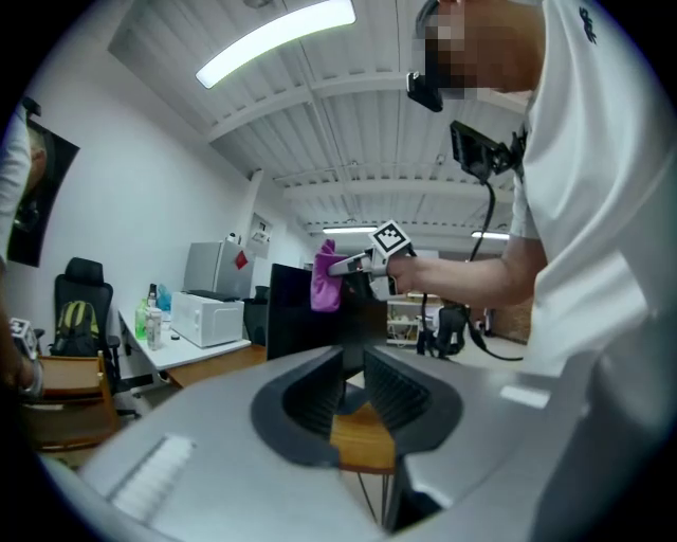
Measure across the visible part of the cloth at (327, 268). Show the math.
Physical size ≈ 16.8 cm
Endpoints: (323, 311), (331, 239)
Apparent size = √((331 - 323)² + (311 - 239)²) = 72 px
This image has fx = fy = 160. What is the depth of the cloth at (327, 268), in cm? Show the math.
Depth = focal length × physical size / apparent size = 160 × 16.8 / 72 = 37.3 cm
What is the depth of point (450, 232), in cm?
319.0
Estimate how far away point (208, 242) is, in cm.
121.2
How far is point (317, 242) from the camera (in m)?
4.175
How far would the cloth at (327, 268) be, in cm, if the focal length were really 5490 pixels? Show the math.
Depth = focal length × physical size / apparent size = 5490 × 16.8 / 72 = 1281.0 cm
